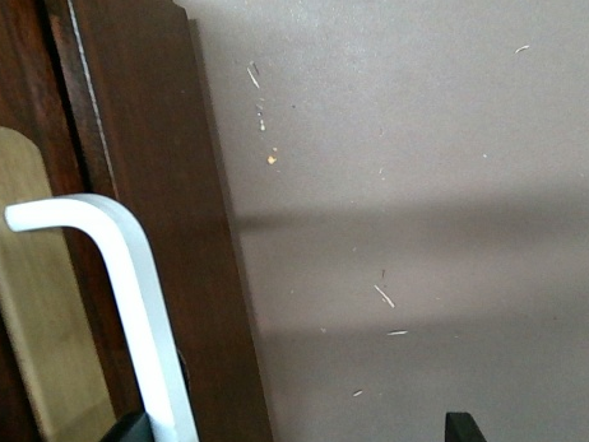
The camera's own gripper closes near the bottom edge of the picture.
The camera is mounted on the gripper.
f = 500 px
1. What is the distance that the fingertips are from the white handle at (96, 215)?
~9.2 cm
